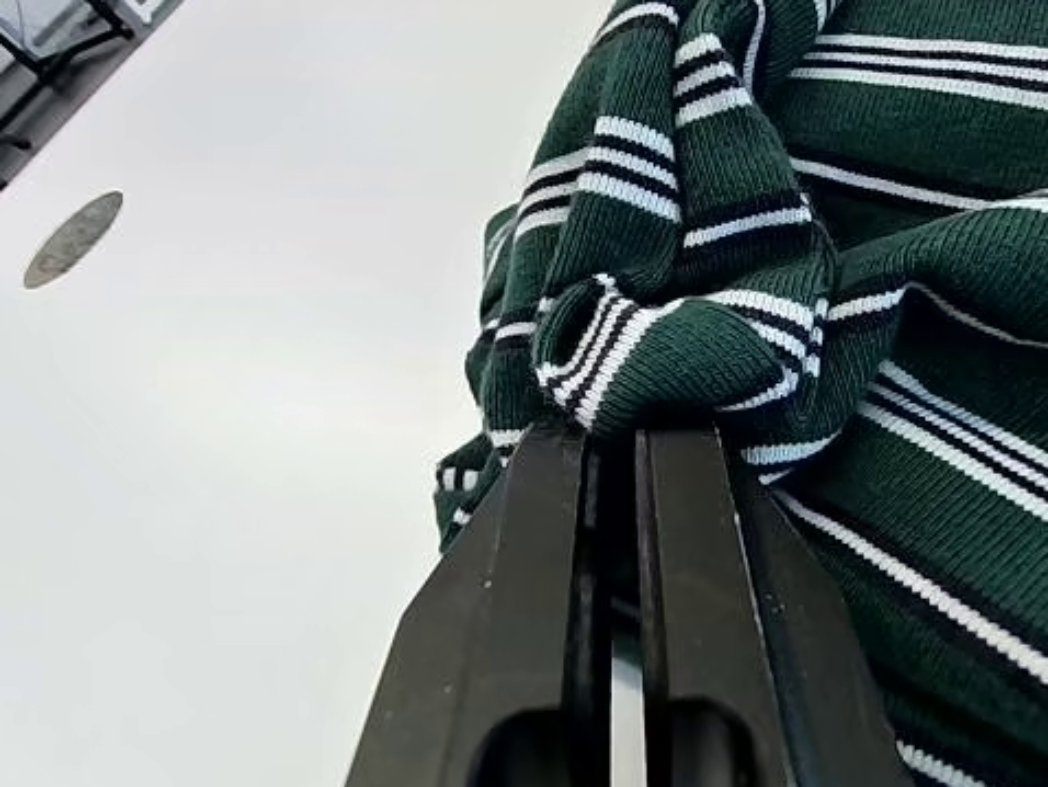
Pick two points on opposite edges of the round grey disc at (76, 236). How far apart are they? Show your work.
Real size ≈ 5.9 cm
Edges: (26, 287), (119, 194)
Size in the image = √((119 − 26)² + (287 − 194)²) = 132 px
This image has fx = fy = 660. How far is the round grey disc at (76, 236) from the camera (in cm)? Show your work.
Distance from the camera = focal length × real size ÷ size in the image = 660 × 5.9 ÷ 132 = 29.5 cm
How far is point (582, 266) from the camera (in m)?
0.098
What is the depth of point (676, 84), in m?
0.107
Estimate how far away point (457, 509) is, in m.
0.132
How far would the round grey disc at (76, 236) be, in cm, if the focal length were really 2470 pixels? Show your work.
Distance from the camera = focal length × real size ÷ size in the image = 2470 × 5.9 ÷ 132 = 110.4 cm
